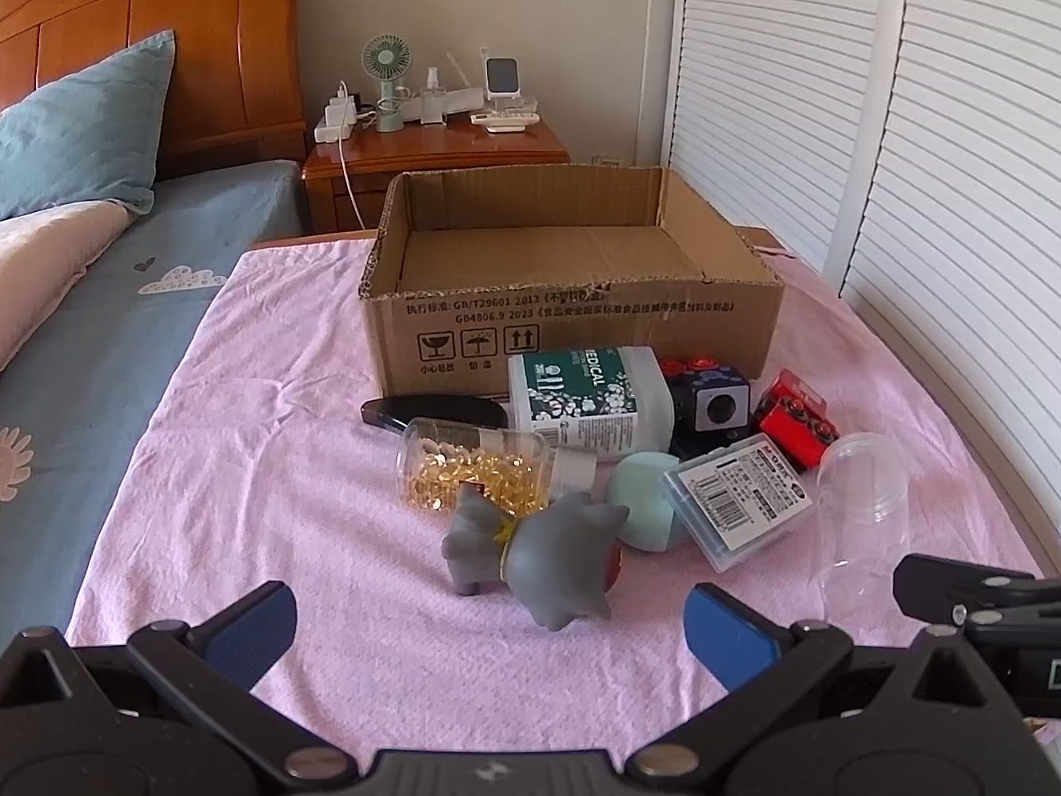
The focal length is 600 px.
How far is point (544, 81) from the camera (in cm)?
121.2
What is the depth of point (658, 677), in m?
0.233
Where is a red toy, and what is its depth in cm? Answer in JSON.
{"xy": [788, 412], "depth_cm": 30.4}
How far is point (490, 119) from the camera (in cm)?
105.2
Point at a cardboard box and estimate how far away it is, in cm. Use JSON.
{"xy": [487, 264], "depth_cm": 47.8}
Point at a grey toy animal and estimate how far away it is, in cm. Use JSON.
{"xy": [558, 557], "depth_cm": 23.6}
